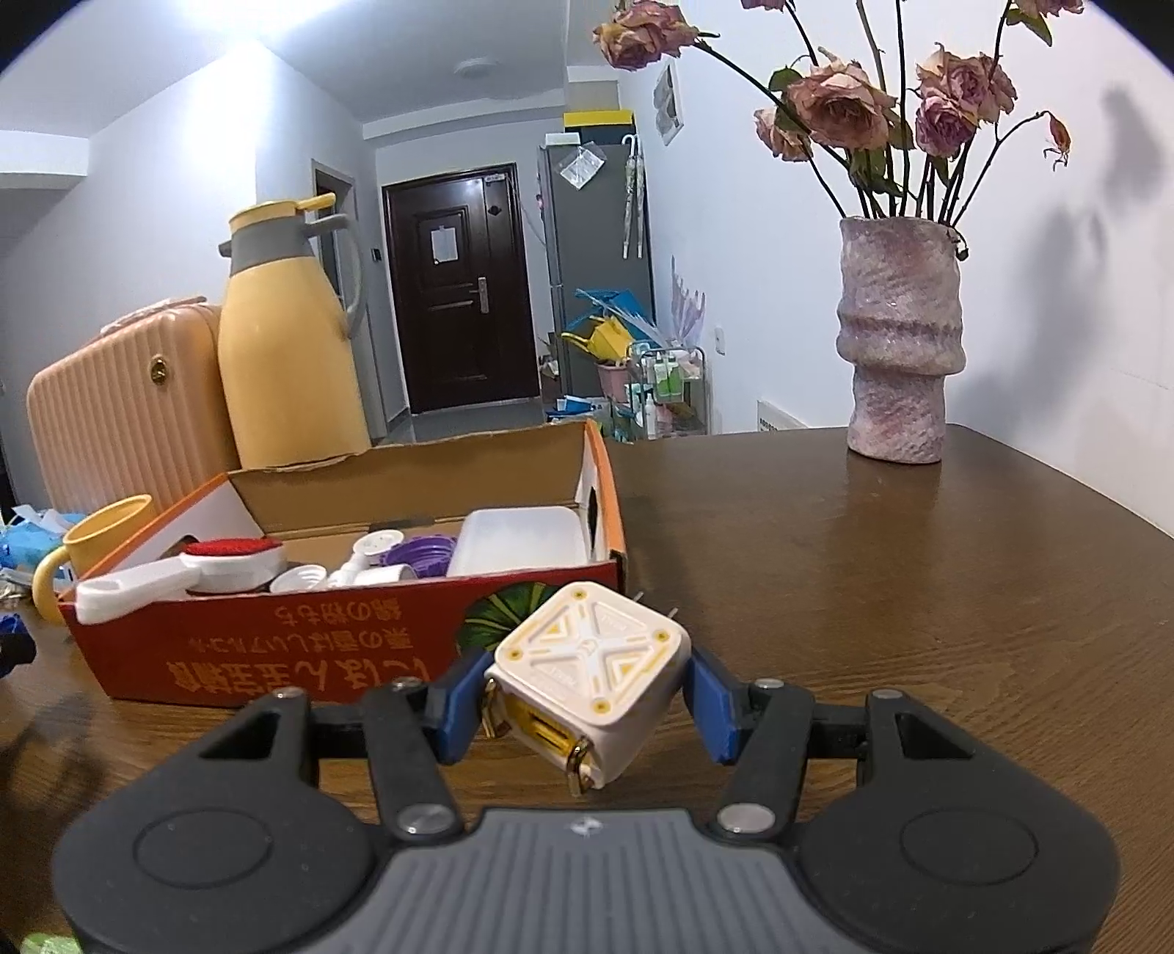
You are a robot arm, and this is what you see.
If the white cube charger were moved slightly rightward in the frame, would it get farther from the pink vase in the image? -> no
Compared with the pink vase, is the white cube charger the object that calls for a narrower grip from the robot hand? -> yes
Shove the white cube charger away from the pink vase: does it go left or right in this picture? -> left
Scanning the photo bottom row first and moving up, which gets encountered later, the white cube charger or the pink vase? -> the pink vase
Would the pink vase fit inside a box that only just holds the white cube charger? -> no
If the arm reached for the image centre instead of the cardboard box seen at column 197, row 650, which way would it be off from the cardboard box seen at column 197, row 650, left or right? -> right
